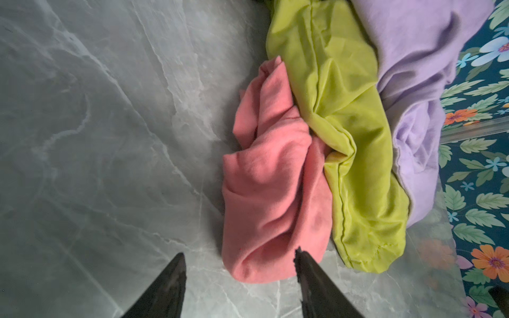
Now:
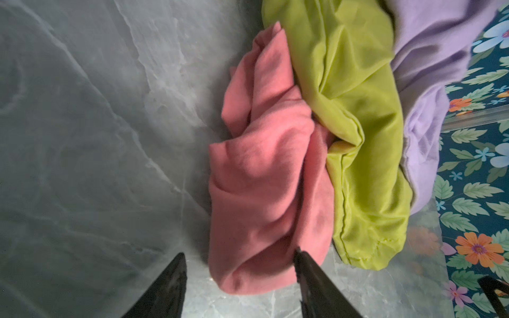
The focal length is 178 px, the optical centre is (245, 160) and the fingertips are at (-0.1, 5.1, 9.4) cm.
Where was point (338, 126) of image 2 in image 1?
[331, 139]
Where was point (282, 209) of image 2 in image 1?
[284, 208]
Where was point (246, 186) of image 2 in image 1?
[253, 190]
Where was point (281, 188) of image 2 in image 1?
[282, 190]
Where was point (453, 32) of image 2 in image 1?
[427, 61]
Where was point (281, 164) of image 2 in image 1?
[283, 171]
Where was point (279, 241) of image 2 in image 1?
[280, 235]
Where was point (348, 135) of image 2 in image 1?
[340, 147]
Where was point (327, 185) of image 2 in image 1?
[325, 190]
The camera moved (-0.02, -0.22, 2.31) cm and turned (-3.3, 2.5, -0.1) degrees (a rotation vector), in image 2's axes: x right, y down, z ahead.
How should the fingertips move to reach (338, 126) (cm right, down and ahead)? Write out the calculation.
Match in image 1: (331, 139)
Lens distortion: small
With the camera's turn undone = (331, 139) rotated by (3.3, -2.5, 0.1) degrees = (322, 129)
Shift in x = 322 - 338 = -16 px
Pixels from centre = 322 - 245 = 77 px
Depth = (focal length · move right - pixels from centre · move ahead) / shift = (178 · (-0.02) - 77 · 2.31) / (-16) = (-3.56 - 177.87) / (-16) = -181.43 / (-16) = 11.3 cm
Right of the camera = (x - centre x) · depth / focal length = (338 - 245) · 11.3 / 178 = 5.9 cm
Down from the camera = (y - centre y) · depth / focal length = (126 - 160) · 11.3 / 178 = -2.2 cm
Offset = (right, down, depth) - fingertips = (5.9, -2.2, 11.3) - (-0.1, 5.1, 9.4) = (6.0, -7.3, 1.9) cm
Would closing now pinch that exact spot? no
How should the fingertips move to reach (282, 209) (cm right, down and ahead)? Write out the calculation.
Match in image 1: (284, 208)
Lens distortion: small
With the camera's turn undone = (284, 208) rotated by (3.3, -2.5, 0.1) degrees = (275, 197)
Shift in y = 197 - 209 = -12 px
Pixels from centre = 197 - 160 = 37 px
Depth = (focal length · move down - pixels from centre · move ahead) / shift = (178 · (-0.22) - 37 · 2.31) / (-12) = (-39.16 - 85.47) / (-12) = -124.63 / (-12) = 10.4 cm
Right of the camera ≈ 2.2 cm
Down from the camera ≈ 2.7 cm
Offset = (right, down, depth) - fingertips = (2.2, 2.7, 10.4) - (-0.1, 5.1, 9.4) = (2.3, -2.4, 1.0) cm
Would closing now pinch that exact spot? no
